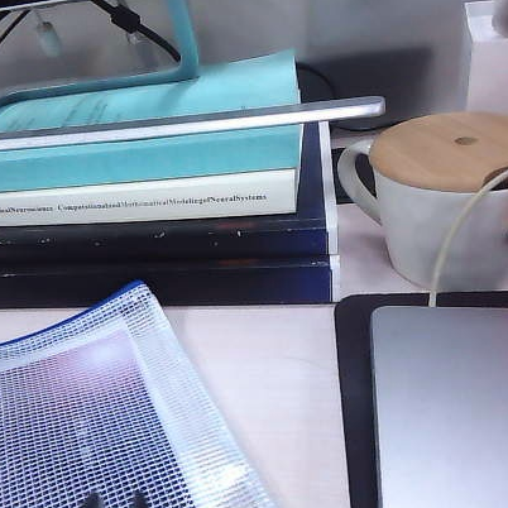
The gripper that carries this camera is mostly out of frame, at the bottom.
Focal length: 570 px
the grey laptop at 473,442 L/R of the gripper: right
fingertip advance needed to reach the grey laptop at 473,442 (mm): 101
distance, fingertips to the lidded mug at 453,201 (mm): 271
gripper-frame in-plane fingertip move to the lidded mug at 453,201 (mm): right by 151 and down by 44
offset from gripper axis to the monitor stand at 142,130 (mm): left by 20 and down by 35
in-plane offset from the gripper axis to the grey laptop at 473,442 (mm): right by 125 and down by 94
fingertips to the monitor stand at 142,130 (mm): 314
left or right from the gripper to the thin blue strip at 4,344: left
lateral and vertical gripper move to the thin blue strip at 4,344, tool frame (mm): left by 107 and down by 151
